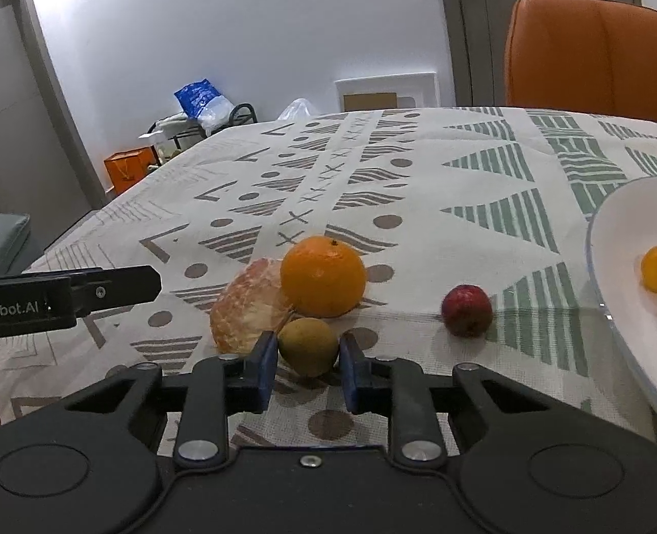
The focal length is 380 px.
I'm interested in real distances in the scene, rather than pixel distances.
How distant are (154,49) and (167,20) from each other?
202 millimetres

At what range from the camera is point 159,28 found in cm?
162.0

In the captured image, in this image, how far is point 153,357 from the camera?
0.192m

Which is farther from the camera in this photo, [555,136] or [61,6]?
[61,6]

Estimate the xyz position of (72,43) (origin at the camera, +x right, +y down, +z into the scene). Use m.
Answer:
(-1.723, -1.501, 1.812)

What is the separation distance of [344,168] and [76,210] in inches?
107.10

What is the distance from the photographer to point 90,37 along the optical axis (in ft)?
5.769

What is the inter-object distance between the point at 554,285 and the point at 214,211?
0.258 m

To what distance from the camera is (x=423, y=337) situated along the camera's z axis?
0.171 metres

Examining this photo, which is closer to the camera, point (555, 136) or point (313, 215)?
point (313, 215)

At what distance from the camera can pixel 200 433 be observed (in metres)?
0.062

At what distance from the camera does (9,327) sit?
0.328ft

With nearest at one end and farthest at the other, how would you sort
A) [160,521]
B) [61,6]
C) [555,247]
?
1. [160,521]
2. [555,247]
3. [61,6]

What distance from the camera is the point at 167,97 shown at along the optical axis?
189.8 cm

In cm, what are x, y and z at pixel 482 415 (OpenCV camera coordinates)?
(3.1, 3.0, 6.7)

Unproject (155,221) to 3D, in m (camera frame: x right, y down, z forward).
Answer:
(-0.156, -0.041, 0.319)

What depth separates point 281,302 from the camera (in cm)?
19.7

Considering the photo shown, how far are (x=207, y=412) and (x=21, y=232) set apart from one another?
1566 mm

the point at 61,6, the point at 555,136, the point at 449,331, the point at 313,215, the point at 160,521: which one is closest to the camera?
the point at 160,521

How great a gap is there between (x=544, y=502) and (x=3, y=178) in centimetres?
269.4

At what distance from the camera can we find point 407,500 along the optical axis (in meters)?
0.047

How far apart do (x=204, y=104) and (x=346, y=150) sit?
163.5 centimetres

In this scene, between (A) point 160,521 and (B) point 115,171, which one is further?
(B) point 115,171
